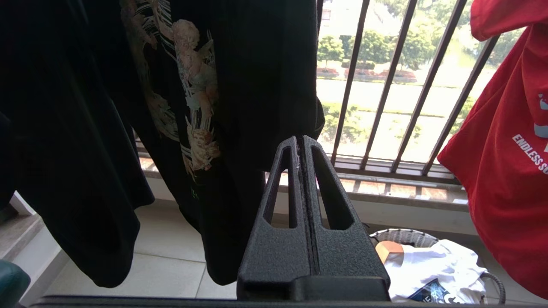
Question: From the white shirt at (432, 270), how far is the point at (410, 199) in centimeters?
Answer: 39.5 centimetres

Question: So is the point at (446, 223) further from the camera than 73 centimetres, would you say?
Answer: yes

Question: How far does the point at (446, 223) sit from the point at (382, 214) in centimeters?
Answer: 29.6 centimetres

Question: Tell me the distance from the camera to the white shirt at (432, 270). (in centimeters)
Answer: 81.8 centimetres

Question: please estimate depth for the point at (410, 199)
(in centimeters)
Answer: 116.4 centimetres

